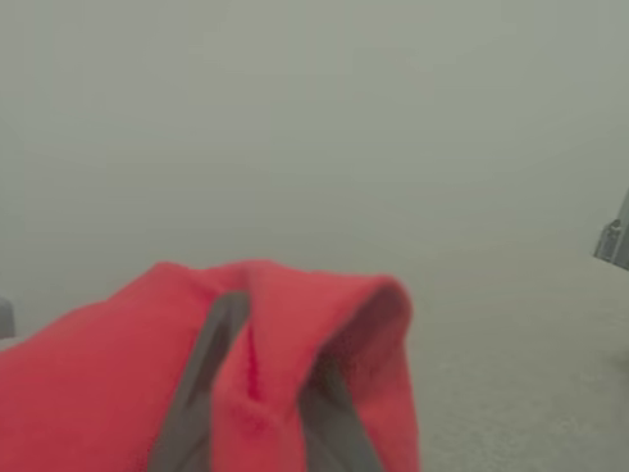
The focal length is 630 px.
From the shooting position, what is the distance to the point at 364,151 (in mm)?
772

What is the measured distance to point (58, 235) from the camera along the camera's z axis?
62.1cm

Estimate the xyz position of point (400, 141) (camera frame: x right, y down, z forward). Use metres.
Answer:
(0.103, -0.115, 0.793)

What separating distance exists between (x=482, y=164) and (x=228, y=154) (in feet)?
1.254

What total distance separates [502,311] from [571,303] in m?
0.063

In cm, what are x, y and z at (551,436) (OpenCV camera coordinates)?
(12.0, 10.2, 32.3)

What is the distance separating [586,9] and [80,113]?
65.8 cm

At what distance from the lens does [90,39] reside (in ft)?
1.836

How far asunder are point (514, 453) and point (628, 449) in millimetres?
65

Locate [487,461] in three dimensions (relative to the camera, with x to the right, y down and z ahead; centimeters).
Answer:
(8.1, 10.7, 29.8)

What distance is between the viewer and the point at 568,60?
880 mm

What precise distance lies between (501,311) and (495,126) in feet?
1.528

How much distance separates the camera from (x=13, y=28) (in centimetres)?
52.3

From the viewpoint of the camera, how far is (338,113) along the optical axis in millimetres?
729

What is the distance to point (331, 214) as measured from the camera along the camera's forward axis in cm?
78.9

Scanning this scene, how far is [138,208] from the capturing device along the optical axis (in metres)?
0.654

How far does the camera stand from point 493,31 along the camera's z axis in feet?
2.599
